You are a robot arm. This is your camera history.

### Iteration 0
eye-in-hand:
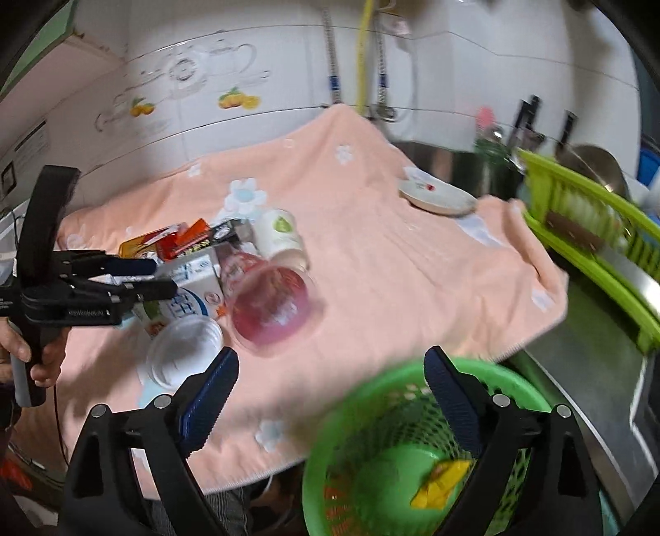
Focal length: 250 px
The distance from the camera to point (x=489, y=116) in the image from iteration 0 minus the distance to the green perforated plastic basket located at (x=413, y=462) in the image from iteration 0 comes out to 23.3 cm.

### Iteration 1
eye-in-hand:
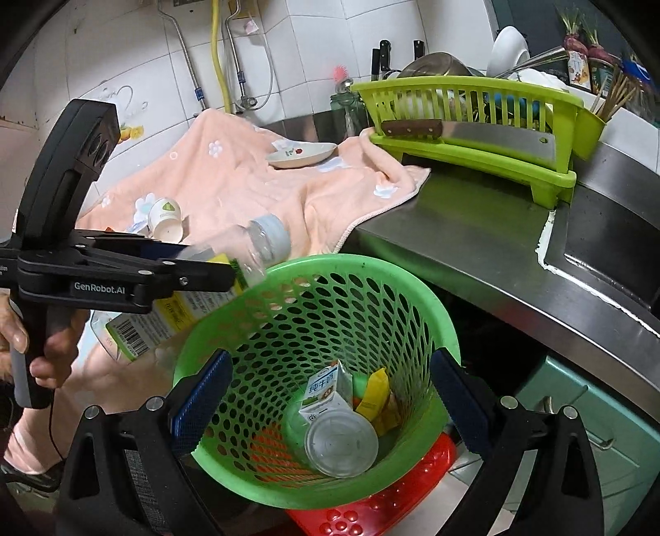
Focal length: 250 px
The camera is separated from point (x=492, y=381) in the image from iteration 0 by 23.0 cm.
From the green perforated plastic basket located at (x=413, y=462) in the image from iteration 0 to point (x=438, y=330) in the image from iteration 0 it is 17.1 cm.
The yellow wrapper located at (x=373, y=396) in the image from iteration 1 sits 33.3 cm from the camera.
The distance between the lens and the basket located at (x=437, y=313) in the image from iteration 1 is 21.0 cm.
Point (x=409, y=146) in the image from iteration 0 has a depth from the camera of 66.9 cm.
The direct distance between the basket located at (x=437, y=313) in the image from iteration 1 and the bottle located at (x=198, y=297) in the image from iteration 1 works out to 19.2 cm.
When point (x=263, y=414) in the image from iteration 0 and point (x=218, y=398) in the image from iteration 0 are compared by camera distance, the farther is point (x=263, y=414) in the image from iteration 0.
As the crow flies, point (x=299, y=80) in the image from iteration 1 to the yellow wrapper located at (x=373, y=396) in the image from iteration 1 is 81.3 cm.
